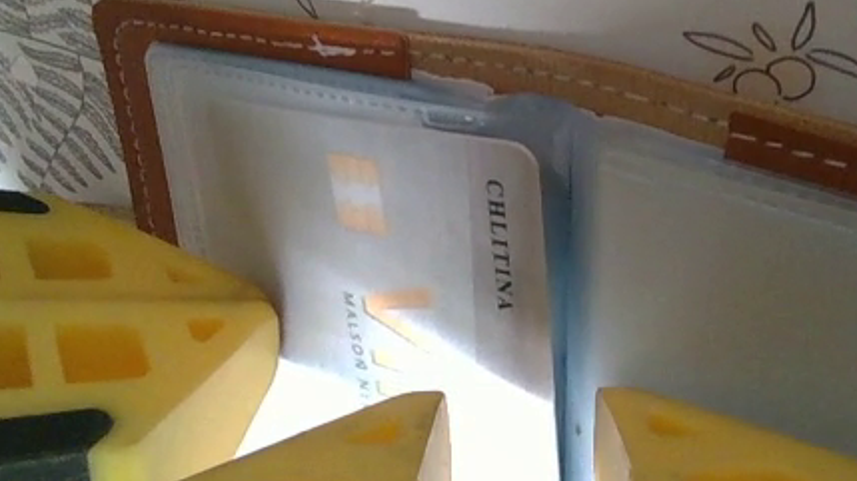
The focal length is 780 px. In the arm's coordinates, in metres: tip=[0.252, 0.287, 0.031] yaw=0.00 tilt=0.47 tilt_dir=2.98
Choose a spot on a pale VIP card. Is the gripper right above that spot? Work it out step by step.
Pale VIP card: at (390, 236)
Where the gripper would land: (547, 387)
Offset right in the picture ≈ -0.023 m
Offset up in the picture ≈ 0.017 m
Picture right, in the arm's axes = (cos(yaw), sin(yaw)) = (cos(0.00), sin(0.00)) = (1.000, 0.000)
Picture up, in the arm's axes = (-sin(yaw), cos(yaw)) = (0.000, 1.000)
Move = offset right × picture right + offset up × picture up = -0.023 × (1.000, 0.000) + 0.017 × (0.000, 1.000) = (-0.023, 0.017) m
Target = tip + move = (0.252, 0.287) + (-0.023, 0.017) = (0.229, 0.304) m
Length of the move = √((-0.023)² + 0.017²) = 0.029 m
Lined up (within 0.02 m)? 0.029 ≥ 0.02, so no
